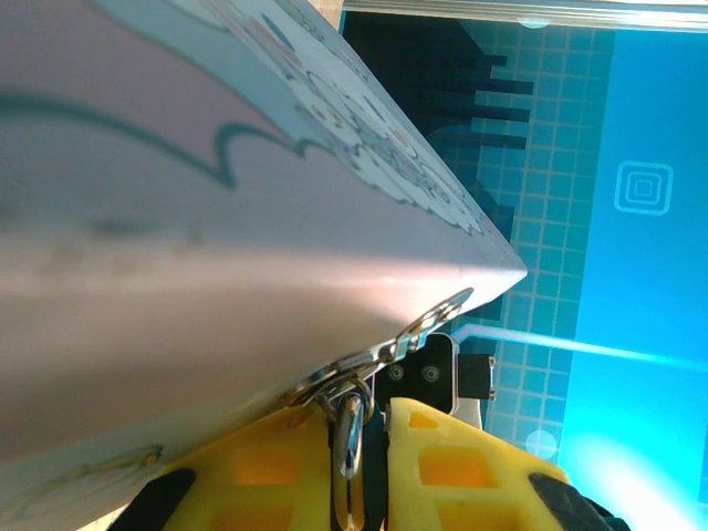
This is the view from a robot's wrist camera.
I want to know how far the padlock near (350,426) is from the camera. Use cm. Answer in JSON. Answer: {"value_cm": 7.4}
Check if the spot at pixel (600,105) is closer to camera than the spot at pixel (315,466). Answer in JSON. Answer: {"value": false}
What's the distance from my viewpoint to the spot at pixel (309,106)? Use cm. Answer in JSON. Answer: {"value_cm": 7.6}
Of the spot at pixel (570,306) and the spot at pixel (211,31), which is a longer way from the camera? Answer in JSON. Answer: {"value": "spot at pixel (570,306)"}
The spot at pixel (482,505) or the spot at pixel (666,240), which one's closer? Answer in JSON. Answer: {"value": "spot at pixel (482,505)"}
